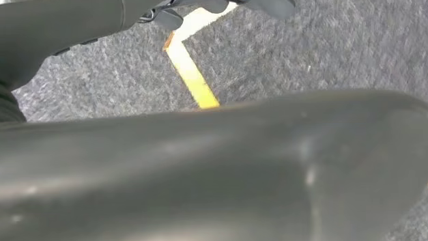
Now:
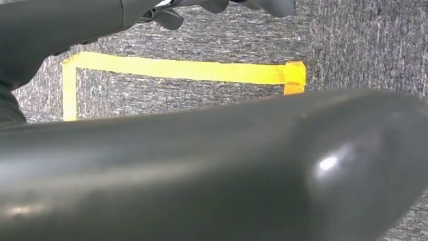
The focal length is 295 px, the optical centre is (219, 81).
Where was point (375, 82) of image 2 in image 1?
hidden
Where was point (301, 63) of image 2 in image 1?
hidden
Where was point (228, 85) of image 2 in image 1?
hidden
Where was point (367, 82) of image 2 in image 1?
hidden
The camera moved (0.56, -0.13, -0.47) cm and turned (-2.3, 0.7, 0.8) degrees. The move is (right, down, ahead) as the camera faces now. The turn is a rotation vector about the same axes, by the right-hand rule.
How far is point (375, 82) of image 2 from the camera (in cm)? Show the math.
Same point in image 1: hidden, so can't triangulate
Depth ≈ 43.9 cm
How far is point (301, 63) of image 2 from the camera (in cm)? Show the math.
Same point in image 1: hidden, so can't triangulate
Depth ≈ 46.0 cm
